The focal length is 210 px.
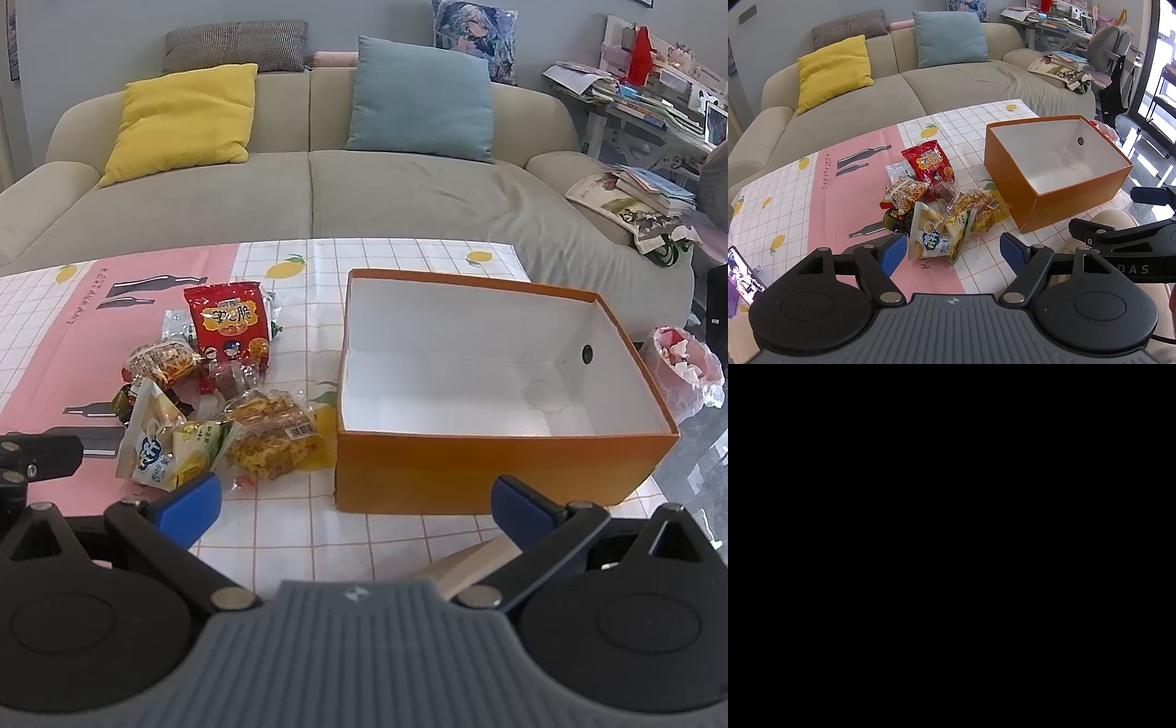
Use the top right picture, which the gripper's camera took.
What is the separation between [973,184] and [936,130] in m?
0.251

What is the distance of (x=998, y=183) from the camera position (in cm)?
45.0

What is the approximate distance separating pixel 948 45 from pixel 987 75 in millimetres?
366

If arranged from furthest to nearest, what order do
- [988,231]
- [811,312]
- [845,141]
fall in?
[845,141] > [988,231] > [811,312]

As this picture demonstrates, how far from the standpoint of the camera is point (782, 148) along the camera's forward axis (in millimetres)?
651

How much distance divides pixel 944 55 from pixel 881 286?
50.53 inches

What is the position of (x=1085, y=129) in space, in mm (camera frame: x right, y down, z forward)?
(361, -157, 474)

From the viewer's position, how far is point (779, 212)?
1.419 feet

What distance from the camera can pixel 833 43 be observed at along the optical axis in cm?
90.3

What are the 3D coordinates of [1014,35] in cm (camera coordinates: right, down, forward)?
(46.6, -115.0, 123.3)

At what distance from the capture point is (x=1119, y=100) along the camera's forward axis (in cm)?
97.6

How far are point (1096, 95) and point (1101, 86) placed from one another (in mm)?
75

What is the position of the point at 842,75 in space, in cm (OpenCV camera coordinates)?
(-57.9, -58.2, 86.1)

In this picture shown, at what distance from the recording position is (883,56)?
1047mm

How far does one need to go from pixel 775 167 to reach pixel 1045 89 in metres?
1.241

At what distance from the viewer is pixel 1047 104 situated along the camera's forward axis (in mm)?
886

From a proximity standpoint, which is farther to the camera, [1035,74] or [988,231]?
[1035,74]

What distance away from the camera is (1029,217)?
1.105ft

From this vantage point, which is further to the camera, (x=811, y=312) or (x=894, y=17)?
(x=894, y=17)

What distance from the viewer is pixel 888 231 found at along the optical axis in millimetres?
398

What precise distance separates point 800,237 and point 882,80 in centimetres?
93.2

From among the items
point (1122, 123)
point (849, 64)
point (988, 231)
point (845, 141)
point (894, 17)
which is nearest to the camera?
point (988, 231)

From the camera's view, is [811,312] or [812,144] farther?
[812,144]
